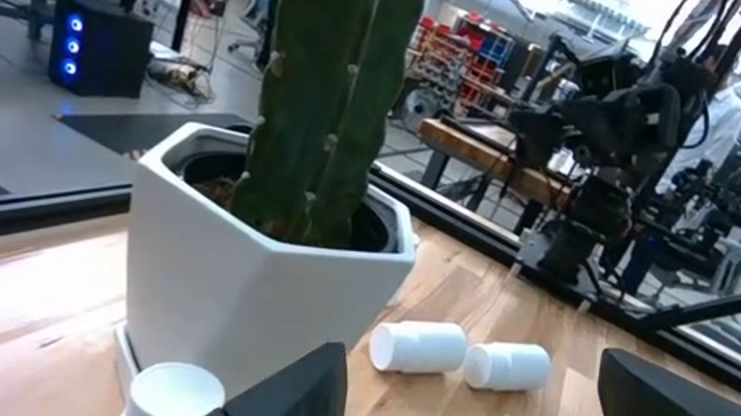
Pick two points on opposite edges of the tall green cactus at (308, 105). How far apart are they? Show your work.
True span ≈ 5.7 cm
Opposite edges: (261, 94), (383, 124)
Span in pixels = √((383 - 261)² + (124 - 94)²) = 126 px
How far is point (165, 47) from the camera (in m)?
3.900
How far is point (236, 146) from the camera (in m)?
0.286
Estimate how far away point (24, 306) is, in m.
0.307
